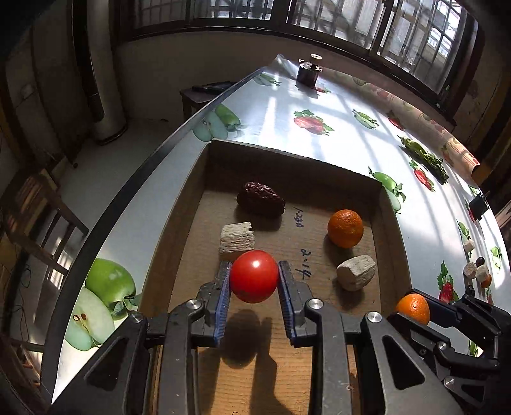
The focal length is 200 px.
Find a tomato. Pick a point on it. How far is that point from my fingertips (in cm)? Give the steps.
Where the fingertips would meet: at (254, 266), depth ≈ 13.1 cm
Tomato: at (254, 276), depth ≈ 9.3 cm
Forward = object depth − fingertip depth = 9.3 − 13.1 = -3.8 cm
Right of the fingertips ≈ 0.0 cm
Down from the fingertips ≈ -0.4 cm
Total distance = √(forward² + right² + down²) = √((-3.8)² + 0.0² + (-0.4)²) = 3.8 cm
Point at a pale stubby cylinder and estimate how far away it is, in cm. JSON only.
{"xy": [356, 272], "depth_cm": 13.8}
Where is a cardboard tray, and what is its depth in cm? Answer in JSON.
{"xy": [396, 236], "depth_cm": 15.9}
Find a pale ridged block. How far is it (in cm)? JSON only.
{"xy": [237, 238], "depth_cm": 13.8}
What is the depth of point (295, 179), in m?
0.20
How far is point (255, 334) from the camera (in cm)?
12.6
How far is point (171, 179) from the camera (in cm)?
17.5
